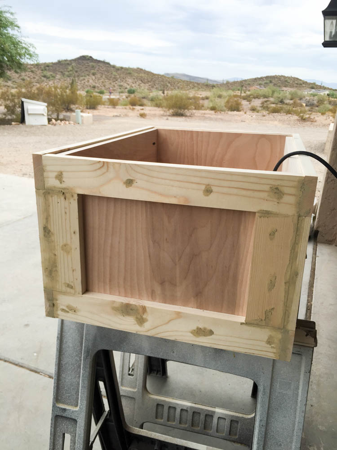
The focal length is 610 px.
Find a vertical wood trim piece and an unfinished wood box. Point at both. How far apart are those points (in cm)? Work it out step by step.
Vertical wood trim piece: at (60, 242), depth ~ 138.9 cm
Unfinished wood box: at (177, 235), depth ~ 133.0 cm
Gap across the image ~ 26.4 cm
Depth gap = 138.9 - 133.0 = 5.9 cm
Straight-line distance = sqrt(gap across the image**2 + depth gap**2) = sqrt(26.4**2 + 5.9**2) = 27.1 cm
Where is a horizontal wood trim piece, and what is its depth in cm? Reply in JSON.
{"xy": [175, 183], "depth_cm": 127.8}
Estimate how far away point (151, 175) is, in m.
1.290
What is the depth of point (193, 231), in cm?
131.9
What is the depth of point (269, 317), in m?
1.305
